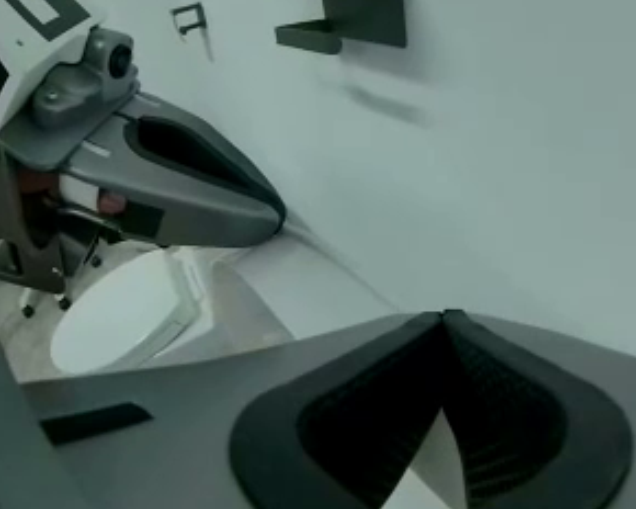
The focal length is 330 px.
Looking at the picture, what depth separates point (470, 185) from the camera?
0.318 metres

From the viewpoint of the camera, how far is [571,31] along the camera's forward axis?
137 mm

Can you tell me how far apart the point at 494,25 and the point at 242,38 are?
29.61 inches

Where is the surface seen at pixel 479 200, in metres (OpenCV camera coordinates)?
(0.166, -0.051, 0.319)

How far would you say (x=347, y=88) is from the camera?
17.00 inches

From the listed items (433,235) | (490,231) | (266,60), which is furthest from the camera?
(266,60)

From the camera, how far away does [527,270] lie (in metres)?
0.314

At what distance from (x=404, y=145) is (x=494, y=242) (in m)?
0.160

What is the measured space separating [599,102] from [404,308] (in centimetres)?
60.7

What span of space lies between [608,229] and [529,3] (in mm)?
192

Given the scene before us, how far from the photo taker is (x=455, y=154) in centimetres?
31.2

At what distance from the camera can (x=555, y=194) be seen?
0.744ft

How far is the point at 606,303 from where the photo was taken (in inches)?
9.53

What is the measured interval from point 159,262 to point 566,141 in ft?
3.606

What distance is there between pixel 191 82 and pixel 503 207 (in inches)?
88.68

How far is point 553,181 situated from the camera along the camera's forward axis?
22.1 centimetres

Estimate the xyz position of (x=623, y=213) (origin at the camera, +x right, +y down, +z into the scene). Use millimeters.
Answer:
(222, -16, 179)

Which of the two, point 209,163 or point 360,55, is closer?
point 209,163

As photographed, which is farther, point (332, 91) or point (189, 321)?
point (189, 321)

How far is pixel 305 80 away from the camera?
0.539 meters

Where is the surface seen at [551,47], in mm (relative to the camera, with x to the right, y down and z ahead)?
(152, -137, 156)

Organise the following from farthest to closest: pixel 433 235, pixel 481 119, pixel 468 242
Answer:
1. pixel 433 235
2. pixel 468 242
3. pixel 481 119
